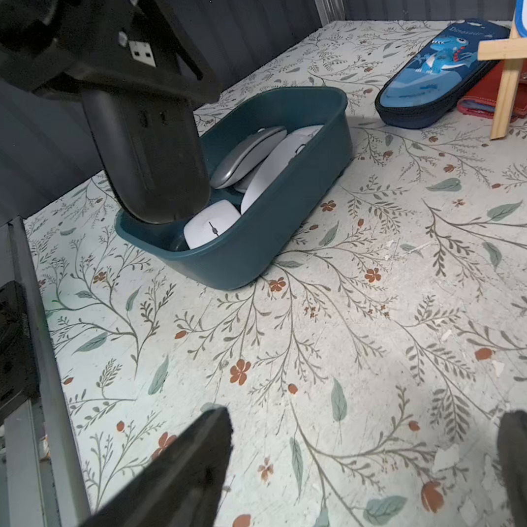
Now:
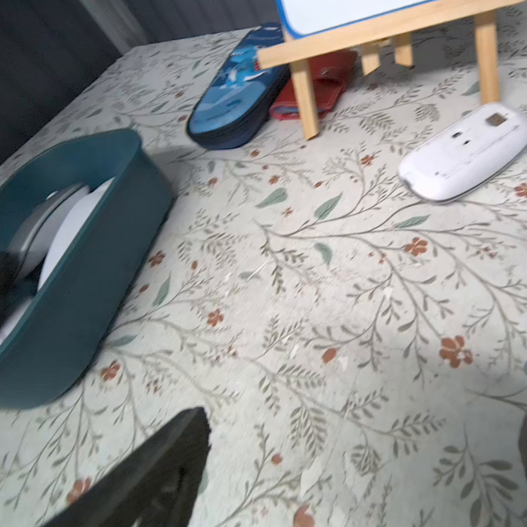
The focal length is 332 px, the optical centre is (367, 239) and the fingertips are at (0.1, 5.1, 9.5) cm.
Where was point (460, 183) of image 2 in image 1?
out of view
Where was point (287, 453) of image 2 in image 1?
[424, 426]
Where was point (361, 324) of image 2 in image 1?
[524, 338]
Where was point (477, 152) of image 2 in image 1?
out of view
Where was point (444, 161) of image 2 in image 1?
out of view
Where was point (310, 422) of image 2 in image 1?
[453, 408]
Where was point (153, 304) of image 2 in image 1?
[320, 243]
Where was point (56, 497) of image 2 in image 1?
[223, 365]
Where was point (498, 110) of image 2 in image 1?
out of view
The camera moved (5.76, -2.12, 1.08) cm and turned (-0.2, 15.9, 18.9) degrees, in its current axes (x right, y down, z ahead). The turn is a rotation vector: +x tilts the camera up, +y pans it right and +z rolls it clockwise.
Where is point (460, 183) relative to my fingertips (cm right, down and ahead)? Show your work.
In image 1: out of view, so can't triangulate
Estimated depth ≈ 24.3 cm
Right of the camera ≈ 6.9 cm
Down from the camera ≈ -3.8 cm
From the fingertips = (right, down, depth) - fingertips = (6.9, -3.8, 24.3) - (0.1, 5.1, 9.5) = (6.8, -8.9, 14.8) cm
Between the fingers? no
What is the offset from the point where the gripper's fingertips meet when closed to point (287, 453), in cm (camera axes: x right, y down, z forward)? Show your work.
In image 1: (424, 426)
Lens distortion: small
With the camera's turn undone = (424, 426) rotated by (0.2, -15.9, -18.9) degrees = (388, 406)
Parallax in x = 388 - 287 = 101 px
Pixels from centre = 388 - 367 = 21 px
Depth = (focal length · move right - pixels from centre · move ahead) / parallax = (332 · 5.76 - 21 · 1.08) / 101 = (1912.32 - 22.68) / 101 = 1889.64 / 101 = 18.7 cm
Right of the camera ≈ -4.5 cm
Down from the camera ≈ 11.3 cm
From the fingertips = (right, down, depth) - fingertips = (-4.5, 11.3, 18.7) - (0.1, 5.1, 9.5) = (-4.6, 6.2, 9.2) cm
Between the fingers? no
